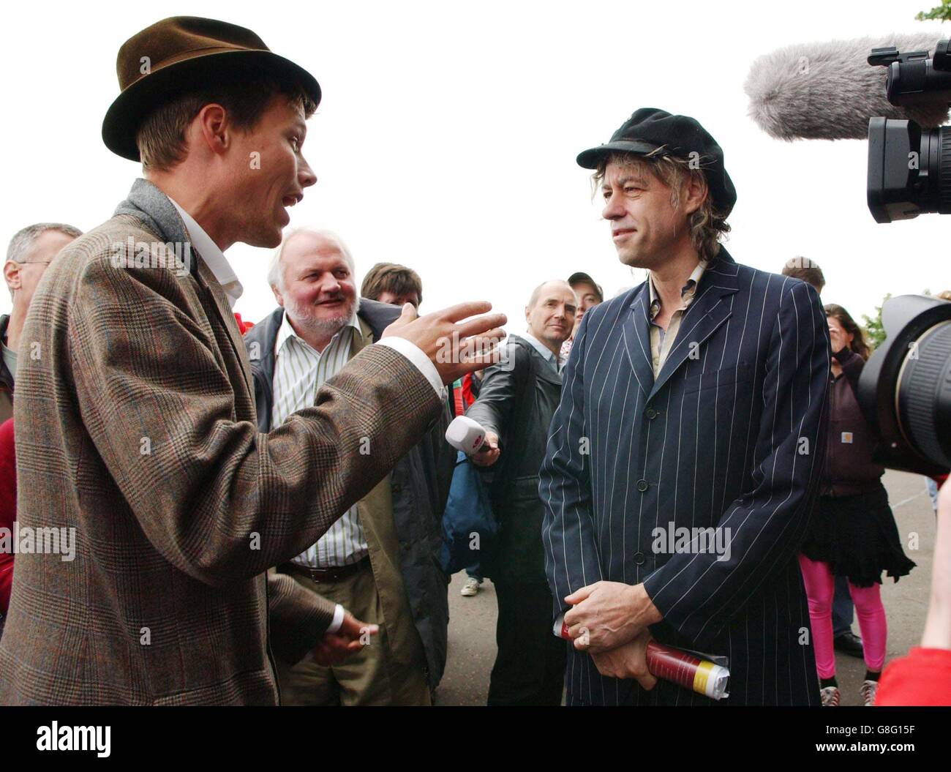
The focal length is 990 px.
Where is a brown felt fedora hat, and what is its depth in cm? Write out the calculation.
Pixel: (186, 69)
Opposite edges: (107, 111), (265, 45)
Size in pixels = √((265 − 107)² + (111 − 45)²) = 171 px
Real size ≈ 24.8 cm
Depth = focal length × real size ÷ size in pixels = 990 × 24.8 ÷ 171 = 143.6 cm
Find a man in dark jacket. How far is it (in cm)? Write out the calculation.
Pixel: (381, 519)
Opposite edges: (305, 230), (400, 702)
Size in pixels = √((400 − 305)² + (702 − 230)²) = 481 px
Real size ≈ 106.3 cm
Depth = focal length × real size ÷ size in pixels = 990 × 106.3 ÷ 481 = 218.8 cm
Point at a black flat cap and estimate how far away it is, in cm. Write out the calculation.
Pixel: (672, 143)
Opposite edges: (617, 130), (731, 180)
Size in pixels = √((731 − 617)² + (180 − 130)²) = 124 px
Real size ≈ 23.0 cm
Depth = focal length × real size ÷ size in pixels = 990 × 23.0 ÷ 124 = 183.6 cm
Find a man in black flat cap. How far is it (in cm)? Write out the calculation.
Pixel: (687, 441)
Opposite edges: (682, 118), (687, 702)
Size in pixels = √((687 − 682)² + (702 − 118)²) = 584 px
Real size ≈ 100.9 cm
Depth = focal length × real size ÷ size in pixels = 990 × 100.9 ÷ 584 = 171.0 cm
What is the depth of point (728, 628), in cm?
166.9
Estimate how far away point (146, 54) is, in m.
1.435
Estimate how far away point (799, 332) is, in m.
1.678
